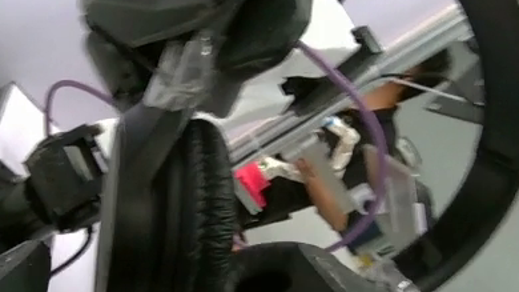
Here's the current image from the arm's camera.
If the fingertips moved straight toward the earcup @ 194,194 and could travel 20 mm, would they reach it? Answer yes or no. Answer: no
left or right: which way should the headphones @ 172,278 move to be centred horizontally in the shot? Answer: right
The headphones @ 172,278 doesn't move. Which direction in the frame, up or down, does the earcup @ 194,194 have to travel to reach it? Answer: down
